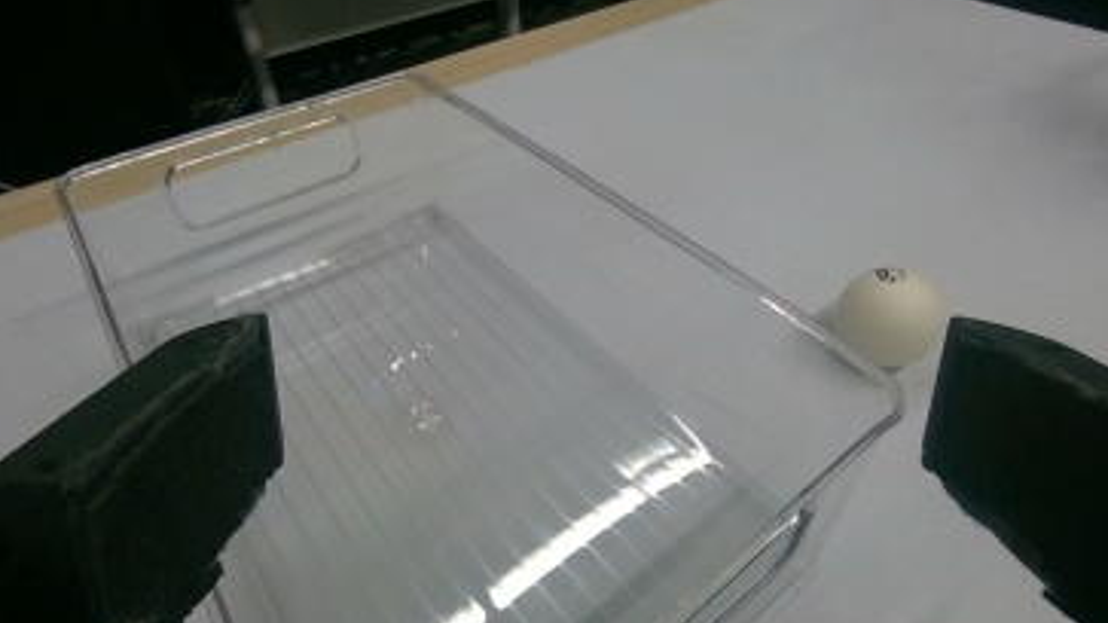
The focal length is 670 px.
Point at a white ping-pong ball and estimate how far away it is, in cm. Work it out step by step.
Location: (892, 309)
Endpoints: (855, 280), (926, 351)
Span in the image = sqrt((926 - 855)^2 + (351 - 280)^2) = 100 px
Real span: about 3.8 cm
Distance = focal length * real span / span in the image = 670 * 3.8 / 100 = 25.5 cm
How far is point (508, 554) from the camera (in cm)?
22.5
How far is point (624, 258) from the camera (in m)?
0.25
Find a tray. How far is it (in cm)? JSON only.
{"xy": [581, 426], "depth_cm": 26.4}
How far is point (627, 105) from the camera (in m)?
0.47
